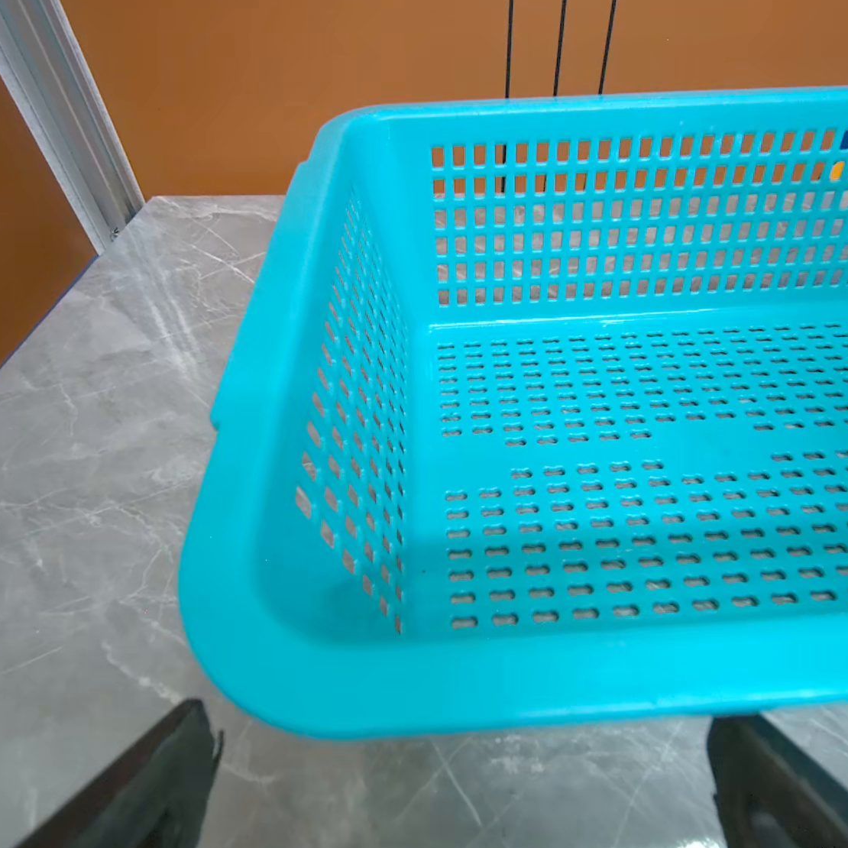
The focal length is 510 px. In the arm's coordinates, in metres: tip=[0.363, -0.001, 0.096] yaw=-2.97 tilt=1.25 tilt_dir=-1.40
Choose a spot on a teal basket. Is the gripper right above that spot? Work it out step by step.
Teal basket: at (618, 690)
Going straight down, the gripper lands at: (464, 723)
Error right in the picture: about 0.024 m
Error up in the picture: about -0.003 m
Picture right, in the arm's axes = (cos(yaw), sin(yaw)) = (cos(-2.97), sin(-2.97)) = (-0.985, -0.171)
Picture up, in the arm's axes = (-sin(yaw), cos(yaw)) = (0.171, -0.985)
Move = error right * picture right + error up * picture up = 0.024 * (-0.985, -0.171) + (-0.003) * (0.171, -0.985) = (-0.024, -0.001) m
Goal = tip + move = (0.363, -0.001) + (-0.024, -0.001) = (0.339, -0.002) m
Distance to move = sqrt((-0.024)^2 + (-0.001)^2) = 0.024 m
Lined up (within 0.02 m)? 0.024 >= 0.02, so no
